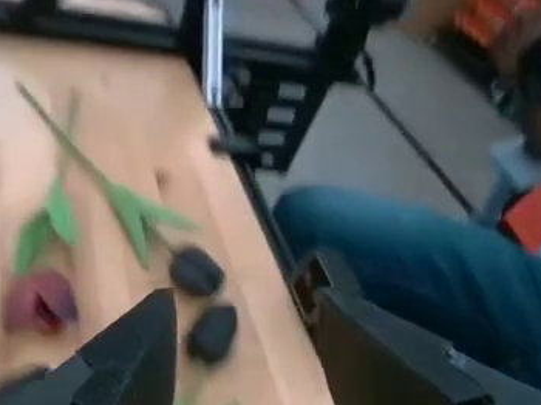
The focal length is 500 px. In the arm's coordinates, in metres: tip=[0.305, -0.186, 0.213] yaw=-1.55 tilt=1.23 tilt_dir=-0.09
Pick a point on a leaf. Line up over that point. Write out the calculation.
Leaf: pixel (36, 231)
Spot straight below the gripper: below the picture
Offset right in the picture ≈ -0.081 m
Offset up in the picture ≈ 0.230 m
Picture right, in the arm's axes = (cos(yaw), sin(yaw)) = (cos(-1.55), sin(-1.55)) = (0.021, -1.000)
Picture up, in the arm's axes = (-sin(yaw), cos(yaw)) = (1.000, 0.021)
Move = offset right · picture right + offset up · picture up = -0.081 · (0.021, -1.000) + 0.230 · (1.000, 0.021) = (0.228, 0.086) m
Target = tip + move = (0.305, -0.186) + (0.228, 0.086) = (0.533, -0.100) m
Length of the move = √(0.228² + 0.086²) = 0.244 m
Lined up to begin with (within 0.02 m)? 0.244 ≥ 0.02, so no
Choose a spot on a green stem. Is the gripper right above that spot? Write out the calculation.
Green stem: pixel (64, 139)
Spot straight below the gripper: below the picture
Offset right in the picture ≈ -0.087 m
Offset up in the picture ≈ 0.365 m
Picture right, in the arm's axes = (cos(yaw), sin(yaw)) = (cos(-1.55), sin(-1.55)) = (0.021, -1.000)
Picture up, in the arm's axes = (-sin(yaw), cos(yaw)) = (1.000, 0.021)
Move = offset right · picture right + offset up · picture up = -0.087 · (0.021, -1.000) + 0.365 · (1.000, 0.021) = (0.363, 0.095) m
Target = tip + move = (0.305, -0.186) + (0.363, 0.095) = (0.668, -0.091) m
Length of the move = √(0.363² + 0.095²) = 0.375 m
Lined up (within 0.02 m)? 0.375 ≥ 0.02, so no
